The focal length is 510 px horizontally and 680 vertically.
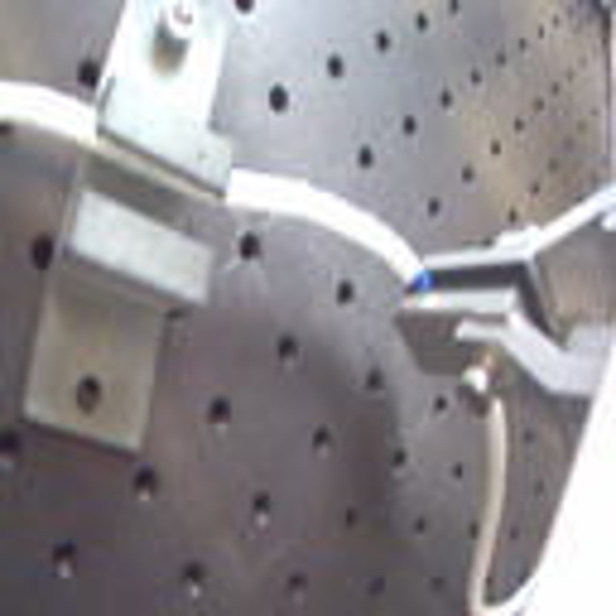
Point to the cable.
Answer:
(315, 214)

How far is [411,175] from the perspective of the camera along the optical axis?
0.175 metres

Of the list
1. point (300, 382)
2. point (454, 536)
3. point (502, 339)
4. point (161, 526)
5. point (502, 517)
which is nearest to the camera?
point (502, 339)

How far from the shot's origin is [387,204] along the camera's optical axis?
168 mm

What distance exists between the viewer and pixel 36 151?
10.4 centimetres

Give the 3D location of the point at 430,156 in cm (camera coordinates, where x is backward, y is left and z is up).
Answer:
(-18.2, -4.4, 4.3)

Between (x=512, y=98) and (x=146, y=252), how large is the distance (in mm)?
189

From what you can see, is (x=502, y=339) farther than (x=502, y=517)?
No

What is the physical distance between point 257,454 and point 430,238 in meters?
0.088

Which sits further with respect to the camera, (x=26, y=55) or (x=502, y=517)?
(x=502, y=517)

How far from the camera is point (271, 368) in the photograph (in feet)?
0.466

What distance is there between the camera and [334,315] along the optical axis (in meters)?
0.155

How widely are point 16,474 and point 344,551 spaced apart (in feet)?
0.332

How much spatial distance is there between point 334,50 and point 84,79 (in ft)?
0.259

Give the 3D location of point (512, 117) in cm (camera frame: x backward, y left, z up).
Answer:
(-21.7, -9.3, 6.8)

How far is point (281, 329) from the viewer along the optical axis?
0.144m

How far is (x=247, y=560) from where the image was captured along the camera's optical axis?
0.450ft

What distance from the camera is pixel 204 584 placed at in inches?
5.08
